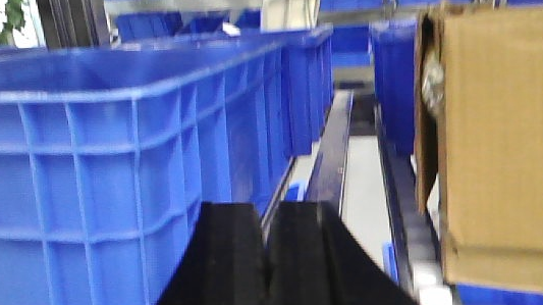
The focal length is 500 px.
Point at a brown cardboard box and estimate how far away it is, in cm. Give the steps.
Position in the image: (507, 143)
Endpoints: (502, 9), (502, 286)
Span in pixels = 286 − 9 = 277 px
True span ≈ 19.1 cm
Depth = focal length × true span ÷ span in pixels = 500 × 19.1 ÷ 277 = 34.5 cm
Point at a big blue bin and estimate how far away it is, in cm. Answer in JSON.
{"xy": [83, 158], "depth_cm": 26.4}
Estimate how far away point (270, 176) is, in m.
0.554
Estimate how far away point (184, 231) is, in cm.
31.0
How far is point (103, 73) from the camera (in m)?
0.694
